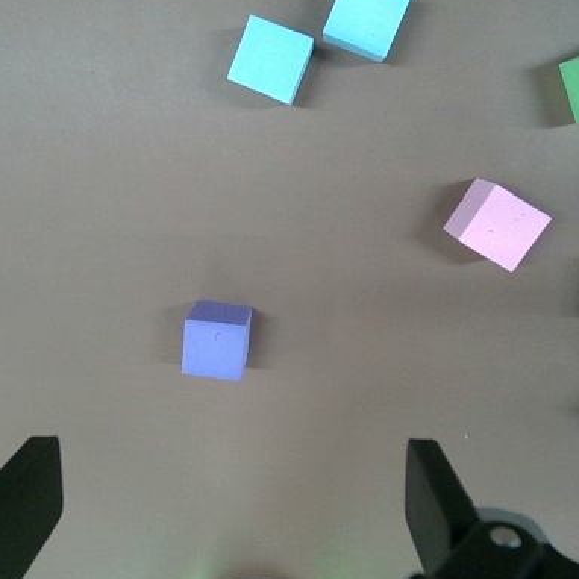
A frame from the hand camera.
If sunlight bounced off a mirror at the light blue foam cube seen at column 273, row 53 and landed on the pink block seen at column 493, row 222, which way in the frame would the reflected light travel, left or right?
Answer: Right
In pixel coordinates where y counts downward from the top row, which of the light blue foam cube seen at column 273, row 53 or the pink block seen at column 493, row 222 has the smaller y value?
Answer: The light blue foam cube
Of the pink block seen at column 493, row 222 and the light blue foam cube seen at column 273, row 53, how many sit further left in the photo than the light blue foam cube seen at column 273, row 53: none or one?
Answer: None
